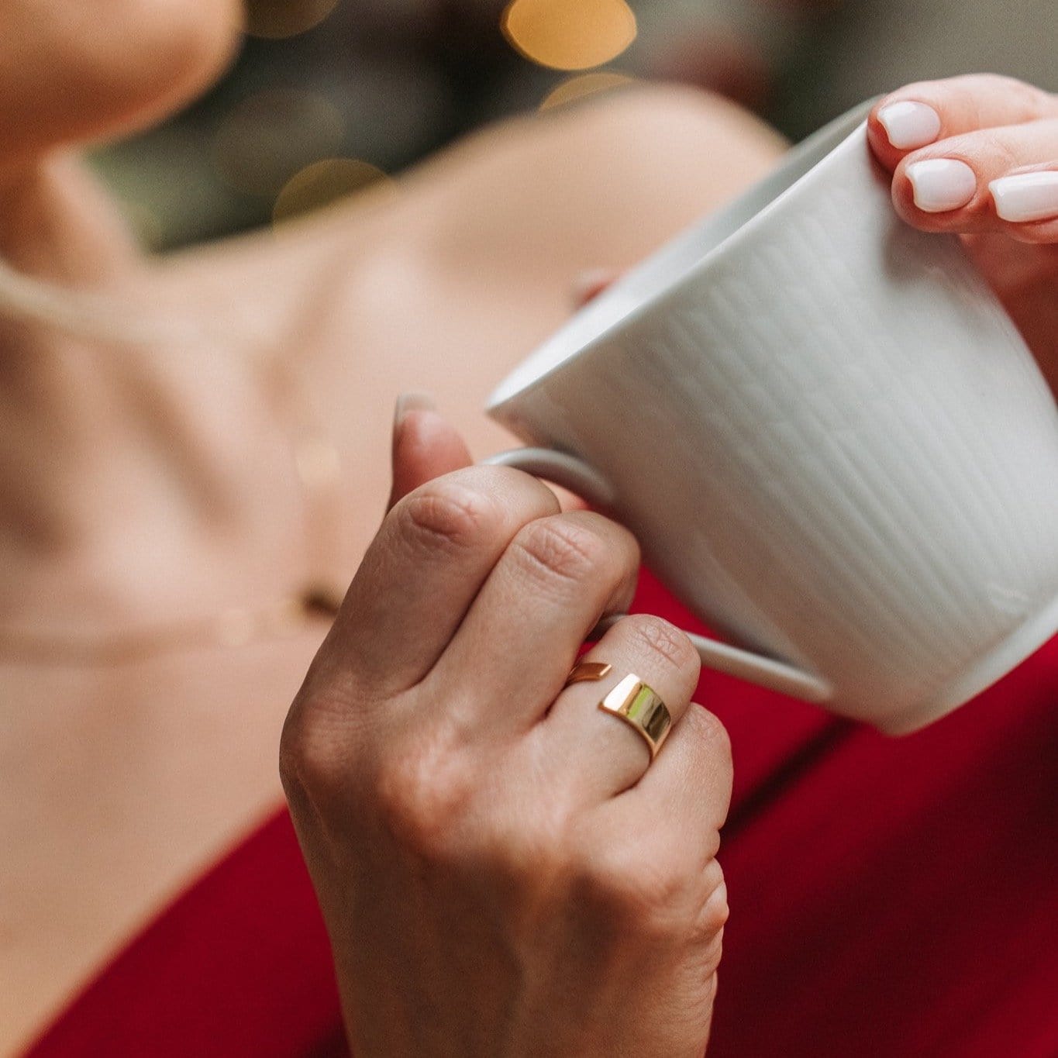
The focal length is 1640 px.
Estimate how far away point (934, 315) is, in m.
0.256
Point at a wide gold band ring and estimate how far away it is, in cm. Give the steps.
Pixel: (629, 703)
Endpoints: (580, 663), (667, 735)
Size in pixels = √((667 - 580)² + (735 - 663)²) = 113 px
Real size ≈ 1.7 cm
Depth = focal length · real size / size in pixels = 1640 · 1.7 / 113 = 24.7 cm
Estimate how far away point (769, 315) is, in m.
0.247
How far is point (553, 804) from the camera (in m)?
0.245
